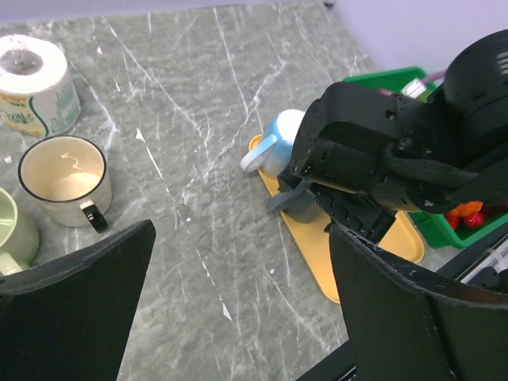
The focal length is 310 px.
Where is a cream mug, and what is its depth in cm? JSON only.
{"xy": [62, 171], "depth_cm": 40.9}
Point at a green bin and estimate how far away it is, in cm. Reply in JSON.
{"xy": [434, 228], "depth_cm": 52.6}
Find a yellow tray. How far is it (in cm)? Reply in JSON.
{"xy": [401, 241], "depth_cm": 53.4}
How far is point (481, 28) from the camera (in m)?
0.601
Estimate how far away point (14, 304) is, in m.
0.064
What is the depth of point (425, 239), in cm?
55.4
